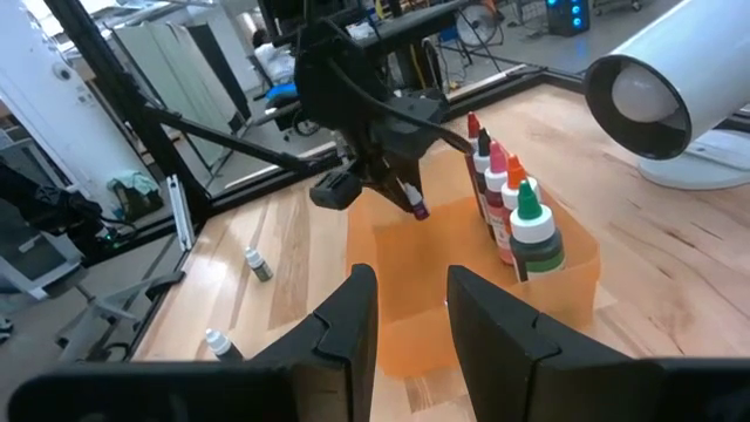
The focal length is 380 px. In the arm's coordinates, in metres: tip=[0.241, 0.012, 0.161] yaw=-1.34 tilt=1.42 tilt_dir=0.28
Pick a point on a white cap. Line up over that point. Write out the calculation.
White cap: pixel (532, 230)
Spot straight below the gripper: below the image
Error right in the image ≈ 0.067 m
Error up in the image ≈ 0.123 m
Image right, in the arm's axes = (cos(yaw), sin(yaw)) = (cos(-1.34), sin(-1.34)) = (0.229, -0.973)
Image up, in the arm's axes = (-sin(yaw), cos(yaw)) = (0.973, 0.229)
Move = error right × image right + error up × image up = 0.067 × (0.229, -0.973) + 0.123 × (0.973, 0.229) = (0.135, -0.037) m
New position = tip + move = (0.241, 0.012) + (0.135, -0.037) = (0.376, -0.025) m
Length of the move = √(0.135² + (-0.037)²) = 0.140 m
Lined up already (within 0.02 m)? 0.140 ≥ 0.02, so no
